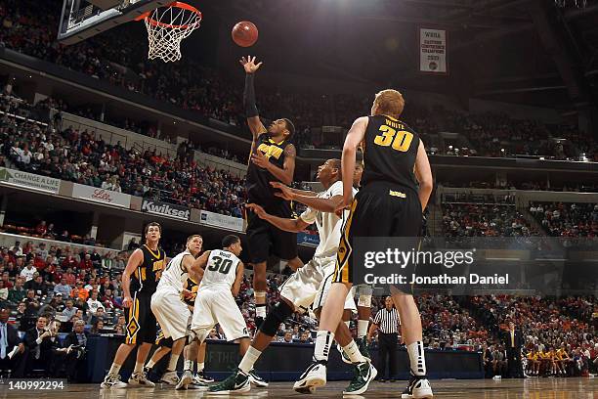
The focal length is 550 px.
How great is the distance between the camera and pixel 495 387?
25.2 feet

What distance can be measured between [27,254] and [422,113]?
2429cm

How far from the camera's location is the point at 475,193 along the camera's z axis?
30.9 metres

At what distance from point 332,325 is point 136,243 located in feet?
62.8

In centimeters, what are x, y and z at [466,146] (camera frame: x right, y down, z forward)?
(982, -312, 3209)

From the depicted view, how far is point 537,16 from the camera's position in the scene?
26.8 m

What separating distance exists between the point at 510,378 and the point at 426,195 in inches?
527

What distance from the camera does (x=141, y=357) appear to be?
6922 millimetres

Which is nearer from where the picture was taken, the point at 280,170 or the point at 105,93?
the point at 280,170

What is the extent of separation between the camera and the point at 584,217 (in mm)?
29281

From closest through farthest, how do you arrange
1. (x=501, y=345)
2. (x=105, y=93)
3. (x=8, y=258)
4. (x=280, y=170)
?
1. (x=280, y=170)
2. (x=8, y=258)
3. (x=501, y=345)
4. (x=105, y=93)

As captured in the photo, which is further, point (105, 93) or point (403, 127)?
point (105, 93)

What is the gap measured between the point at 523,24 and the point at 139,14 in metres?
25.9

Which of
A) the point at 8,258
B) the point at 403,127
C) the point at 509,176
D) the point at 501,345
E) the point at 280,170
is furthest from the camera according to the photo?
the point at 509,176

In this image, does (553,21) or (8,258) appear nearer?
(8,258)

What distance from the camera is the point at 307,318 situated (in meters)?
17.4

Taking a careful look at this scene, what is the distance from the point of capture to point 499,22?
97.0ft

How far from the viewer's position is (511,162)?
30.3 metres

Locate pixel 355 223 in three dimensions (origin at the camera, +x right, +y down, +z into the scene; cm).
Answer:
(36, 15, 353)

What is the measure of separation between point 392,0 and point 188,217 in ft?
50.3

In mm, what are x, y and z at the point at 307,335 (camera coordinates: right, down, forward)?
(205, 3368, 13539)

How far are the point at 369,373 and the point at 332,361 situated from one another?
21.4 ft

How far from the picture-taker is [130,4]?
27.7 ft
